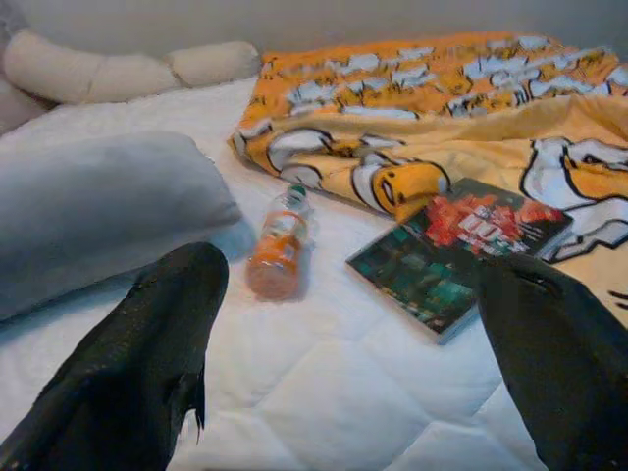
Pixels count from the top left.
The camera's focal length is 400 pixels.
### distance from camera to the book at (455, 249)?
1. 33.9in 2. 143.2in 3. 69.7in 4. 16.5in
4

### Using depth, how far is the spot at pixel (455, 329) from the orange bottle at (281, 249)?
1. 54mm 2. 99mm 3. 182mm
3

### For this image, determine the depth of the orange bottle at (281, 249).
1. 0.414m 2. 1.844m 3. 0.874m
1

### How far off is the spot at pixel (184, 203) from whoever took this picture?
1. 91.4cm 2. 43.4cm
2

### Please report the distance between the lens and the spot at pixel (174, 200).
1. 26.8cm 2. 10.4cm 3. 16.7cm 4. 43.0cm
4

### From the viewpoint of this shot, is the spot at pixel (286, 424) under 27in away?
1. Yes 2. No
1

